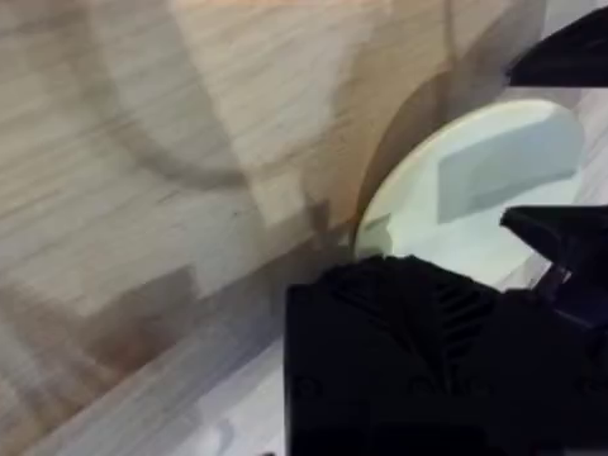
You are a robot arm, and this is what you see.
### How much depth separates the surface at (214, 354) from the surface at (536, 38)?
11.4 centimetres

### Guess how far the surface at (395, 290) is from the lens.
17.0 centimetres

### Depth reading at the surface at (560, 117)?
18.8 centimetres

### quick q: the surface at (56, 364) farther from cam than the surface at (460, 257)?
nope

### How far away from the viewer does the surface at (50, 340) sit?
10.6 centimetres

